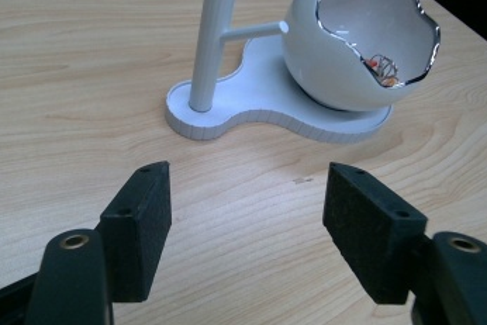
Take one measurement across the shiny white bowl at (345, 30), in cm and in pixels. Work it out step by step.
Actual size ≈ 13.2 cm
Edge pixels: (285, 54), (435, 54)
Size in pixels = 435 - 285 = 150 px
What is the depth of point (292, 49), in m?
0.259
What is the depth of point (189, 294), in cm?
19.0
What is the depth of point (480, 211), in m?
0.281
